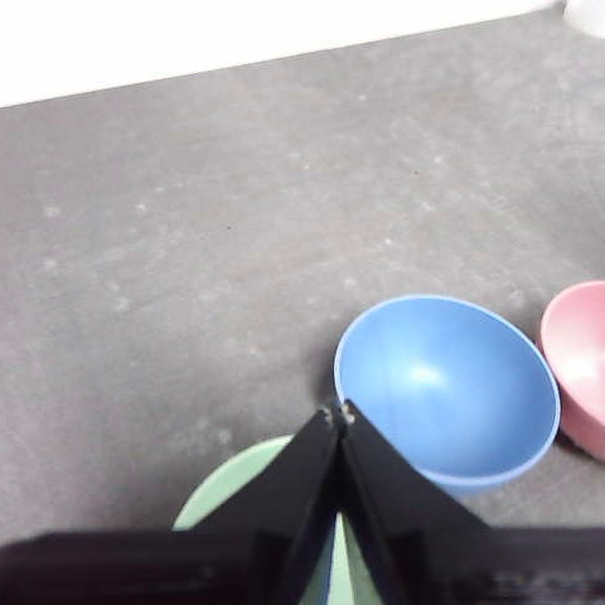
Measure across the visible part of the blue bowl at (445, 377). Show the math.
Physical size ~ 14.9 cm
Opposite edges: (368, 310), (536, 461)
Size in the image = sqrt((536 - 368)**2 + (461 - 310)**2) = 226 px
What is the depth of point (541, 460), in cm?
43.0
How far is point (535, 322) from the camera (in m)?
0.523
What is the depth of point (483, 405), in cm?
42.9
